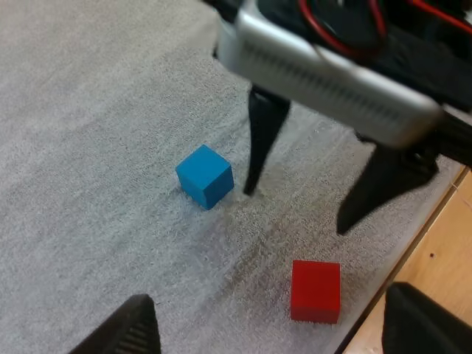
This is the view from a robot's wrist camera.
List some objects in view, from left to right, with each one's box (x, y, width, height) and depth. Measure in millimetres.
blue cube: [176, 145, 58, 64]; 420 mm
red cube: [291, 260, 50, 64]; 332 mm

